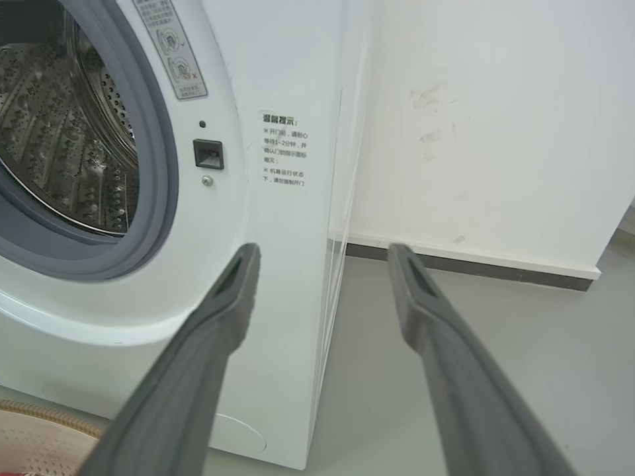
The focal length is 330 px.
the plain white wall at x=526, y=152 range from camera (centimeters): 74
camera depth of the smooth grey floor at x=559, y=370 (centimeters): 67
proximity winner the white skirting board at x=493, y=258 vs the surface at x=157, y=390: surface at x=157, y=390
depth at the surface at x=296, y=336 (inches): 12
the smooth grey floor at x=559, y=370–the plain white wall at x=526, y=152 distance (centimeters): 49
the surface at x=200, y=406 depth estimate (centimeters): 7
